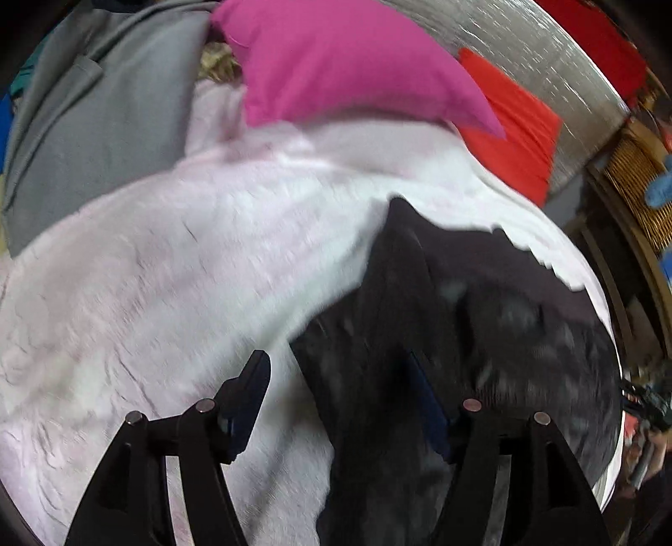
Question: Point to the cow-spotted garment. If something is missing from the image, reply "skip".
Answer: skip

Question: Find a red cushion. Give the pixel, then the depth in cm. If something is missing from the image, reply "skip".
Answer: column 517, row 122, 46.4 cm

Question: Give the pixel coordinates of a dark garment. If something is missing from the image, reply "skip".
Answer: column 462, row 319

